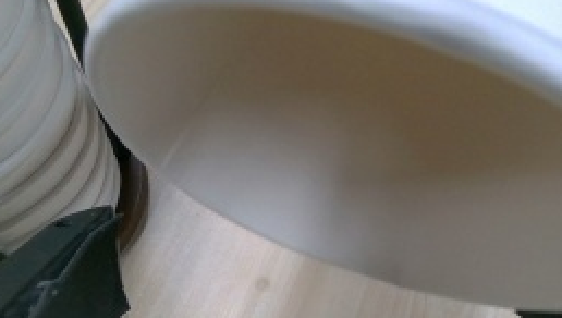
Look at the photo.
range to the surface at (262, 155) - 4 in
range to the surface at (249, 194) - 4 in
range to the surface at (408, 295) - 8 in
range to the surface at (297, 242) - 5 in
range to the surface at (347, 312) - 8 in
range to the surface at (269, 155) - 4 in
